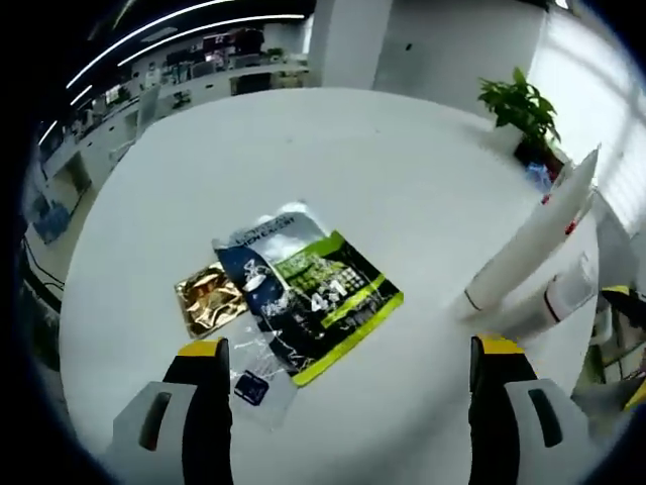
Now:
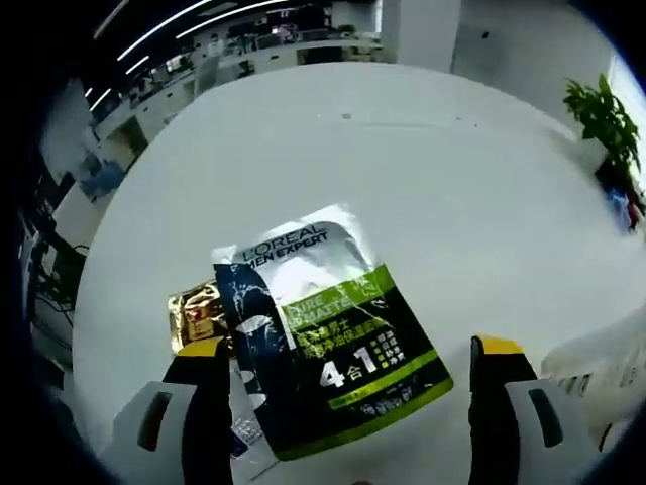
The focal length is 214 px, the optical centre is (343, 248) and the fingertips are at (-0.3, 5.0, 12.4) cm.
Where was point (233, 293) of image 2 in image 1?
[235, 267]
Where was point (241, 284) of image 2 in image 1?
[240, 259]
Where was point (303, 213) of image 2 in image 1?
[273, 208]
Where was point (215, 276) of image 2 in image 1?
[217, 257]
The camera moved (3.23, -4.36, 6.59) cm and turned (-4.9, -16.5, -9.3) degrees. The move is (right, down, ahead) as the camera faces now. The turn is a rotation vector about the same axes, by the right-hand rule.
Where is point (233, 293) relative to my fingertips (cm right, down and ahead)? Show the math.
Same point in image 1: (235, 267)
Lens distortion: noticeable, but triangulation still works here
Corrected for the turn = (235, 267) rotated by (4.9, 16.5, 9.3) degrees = (304, 236)
Disparity in x = 304 - 233 = 71 px
Pixels from centre = 304 - 343 = -39 px
Depth = (focal length * move right - pixels from centre * move ahead) / disparity = (214 * 3.23 - (-39) * 6.59) / 71 = (691.22 - (-257.01)) / 71 = 948.23 / 71 = 13.4 cm
Right of the camera ~ -7.7 cm
Down from the camera ~ 3.1 cm
From the fingertips = (right, down, depth) - fingertips = (-7.7, 3.1, 13.4) - (-0.3, 5.0, 12.4) = (-7.4, -1.9, 1.0) cm
Would closing now pinch that exact spot? no
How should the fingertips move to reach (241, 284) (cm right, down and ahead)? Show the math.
Same point in image 1: (240, 259)
Lens distortion: small
Corrected for the turn = (240, 259) rotated by (4.9, 16.5, 9.3) degrees = (309, 230)
Disparity in x = 309 - 241 = 68 px
Pixels from centre = 309 - 343 = -34 px
Depth = (focal length * move right - pixels from centre * move ahead) / disparity = (214 * 3.23 - (-34) * 6.59) / 68 = (691.22 - (-224.06)) / 68 = 915.28 / 68 = 13.5 cm
Right of the camera ~ -7.1 cm
Down from the camera ~ 2.5 cm
From the fingertips = (right, down, depth) - fingertips = (-7.1, 2.5, 13.5) - (-0.3, 5.0, 12.4) = (-6.8, -2.5, 1.1) cm
Would closing now pinch that exact spot? no
